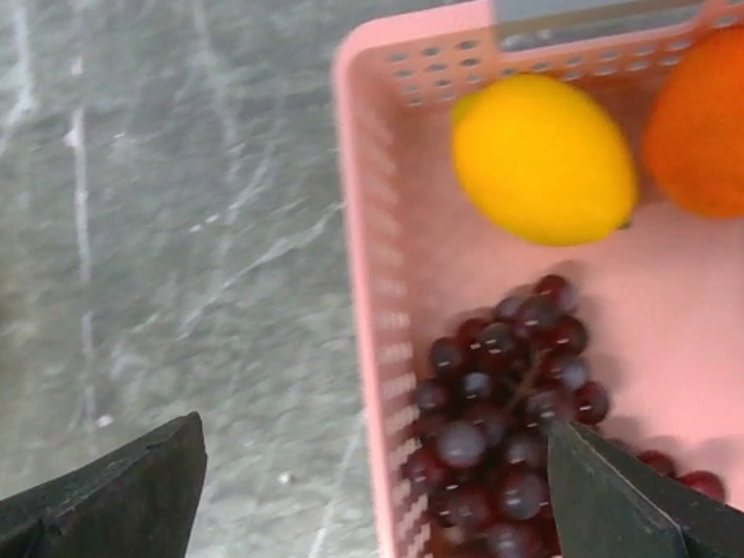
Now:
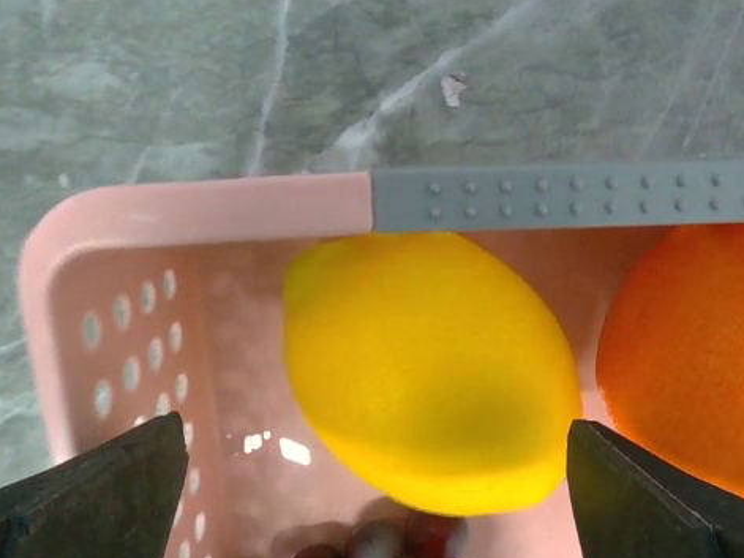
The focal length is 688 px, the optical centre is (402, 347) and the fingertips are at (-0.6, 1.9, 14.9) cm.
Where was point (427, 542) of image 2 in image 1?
[546, 294]
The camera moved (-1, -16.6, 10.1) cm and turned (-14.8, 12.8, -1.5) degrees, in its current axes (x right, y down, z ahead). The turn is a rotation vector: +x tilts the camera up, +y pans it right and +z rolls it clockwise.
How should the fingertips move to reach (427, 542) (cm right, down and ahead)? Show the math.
Match in image 1: (546, 294)
Lens distortion: small
Corrected for the turn = (546, 294) rotated by (14.8, -12.8, 1.5) degrees = (397, 112)
Shift in y = 112 - 542 = -430 px
Pixels from centre = 112 - 347 = -235 px
Depth = (focal length * move down - pixels from centre * move ahead) / shift = (688 * (-16.6) - (-235) * 10.1) / (-430) = (-11420.8 - (-2373.5)) / (-430) = -9047.3 / (-430) = 21.0 cm
Right of the camera = (x - centre x) * depth / focal length = (427 - 402) * 21.0 / 688 = 0.8 cm
Down from the camera = (y - centre y) * depth / focal length = (542 - 347) * 21.0 / 688 = 6.0 cm
From the fingertips = (right, down, depth) - fingertips = (0.8, 6.0, 21.0) - (-0.6, 1.9, 14.9) = (1.4, 4.1, 6.1) cm
Between the fingers? no
